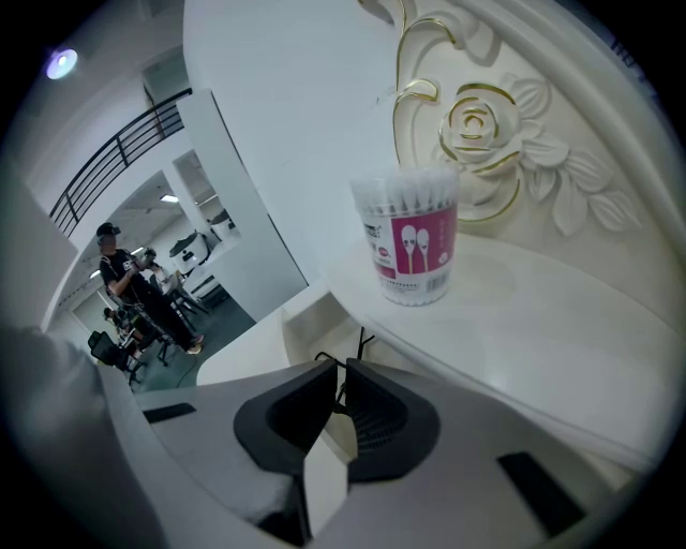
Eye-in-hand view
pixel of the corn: Corn not found
distance camera to the spot at pixel (317, 201): 39 cm
the spot at pixel (220, 330)/the pink label farther from lens: The spot at pixel (220, 330)
viewer distance to the spot at pixel (342, 351): 17 cm
